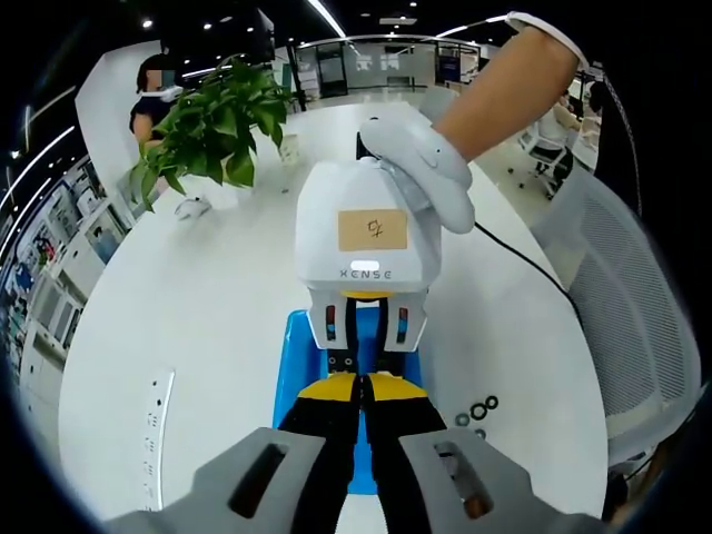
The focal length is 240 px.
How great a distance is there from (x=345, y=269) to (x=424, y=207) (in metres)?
0.043

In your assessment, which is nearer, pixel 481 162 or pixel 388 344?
pixel 388 344

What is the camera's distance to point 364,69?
4.294 meters

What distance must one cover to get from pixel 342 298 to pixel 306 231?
0.075 m

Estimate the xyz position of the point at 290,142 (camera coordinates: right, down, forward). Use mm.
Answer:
(-188, -340, 550)

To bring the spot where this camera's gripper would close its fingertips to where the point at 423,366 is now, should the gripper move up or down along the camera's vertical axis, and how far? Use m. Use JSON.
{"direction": "down", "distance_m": 0.043}

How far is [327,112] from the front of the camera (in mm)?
1124

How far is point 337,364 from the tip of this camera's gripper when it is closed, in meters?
0.056

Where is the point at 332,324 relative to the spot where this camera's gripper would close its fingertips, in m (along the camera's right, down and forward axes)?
(-0.024, -0.020, 0.047)

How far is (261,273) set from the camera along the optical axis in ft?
1.098

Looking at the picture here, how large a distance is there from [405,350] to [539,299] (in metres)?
0.232

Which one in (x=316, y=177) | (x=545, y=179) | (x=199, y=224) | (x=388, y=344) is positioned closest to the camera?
(x=316, y=177)

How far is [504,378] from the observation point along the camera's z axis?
199 millimetres

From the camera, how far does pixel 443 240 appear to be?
344 mm

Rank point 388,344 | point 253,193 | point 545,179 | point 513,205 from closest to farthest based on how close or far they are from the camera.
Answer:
point 388,344
point 253,193
point 513,205
point 545,179

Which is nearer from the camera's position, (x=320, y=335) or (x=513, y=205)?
(x=320, y=335)

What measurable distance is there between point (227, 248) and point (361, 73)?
6290 millimetres

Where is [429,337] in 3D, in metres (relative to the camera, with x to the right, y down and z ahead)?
(0.077, 0.076, 0.246)

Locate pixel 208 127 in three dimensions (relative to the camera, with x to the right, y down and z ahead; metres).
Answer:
(-0.252, -0.235, 0.277)

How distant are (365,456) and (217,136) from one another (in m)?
0.513

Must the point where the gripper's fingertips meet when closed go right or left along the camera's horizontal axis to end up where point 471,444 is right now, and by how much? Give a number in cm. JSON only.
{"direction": "right", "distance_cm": 2.8}

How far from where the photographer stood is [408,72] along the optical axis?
4.278 metres

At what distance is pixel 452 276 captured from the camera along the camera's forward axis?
0.298 m

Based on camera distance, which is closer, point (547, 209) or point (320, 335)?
point (320, 335)

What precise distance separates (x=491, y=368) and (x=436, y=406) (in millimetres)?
74

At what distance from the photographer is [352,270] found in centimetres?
8.9

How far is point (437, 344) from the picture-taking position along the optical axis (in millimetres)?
239
